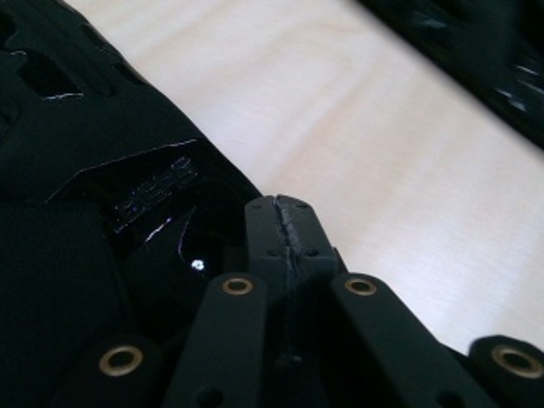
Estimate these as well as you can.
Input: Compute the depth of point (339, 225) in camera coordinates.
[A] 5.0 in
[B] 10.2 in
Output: [A]
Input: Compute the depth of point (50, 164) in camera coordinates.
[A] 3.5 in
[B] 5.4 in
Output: [A]
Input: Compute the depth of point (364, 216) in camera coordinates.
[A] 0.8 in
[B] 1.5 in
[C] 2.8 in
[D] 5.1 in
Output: [D]
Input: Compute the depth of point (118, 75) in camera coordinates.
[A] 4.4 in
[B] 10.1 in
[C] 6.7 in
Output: [A]
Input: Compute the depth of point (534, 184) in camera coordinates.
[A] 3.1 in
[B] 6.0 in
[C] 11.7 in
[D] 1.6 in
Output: [B]
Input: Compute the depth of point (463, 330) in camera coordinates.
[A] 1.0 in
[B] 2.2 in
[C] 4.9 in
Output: [C]
